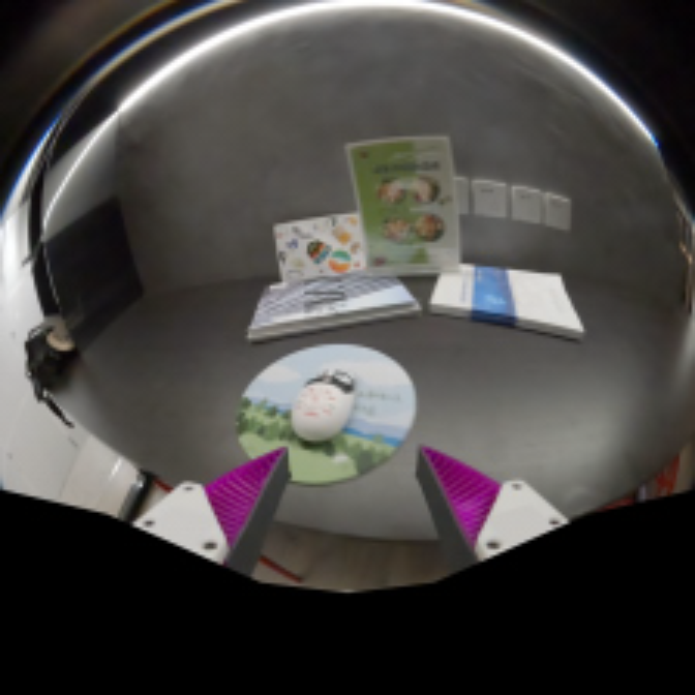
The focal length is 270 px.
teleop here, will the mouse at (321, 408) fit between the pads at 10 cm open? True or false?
True.
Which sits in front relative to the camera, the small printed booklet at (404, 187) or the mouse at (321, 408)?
mouse
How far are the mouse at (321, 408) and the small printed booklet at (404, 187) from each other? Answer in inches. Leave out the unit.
18.2
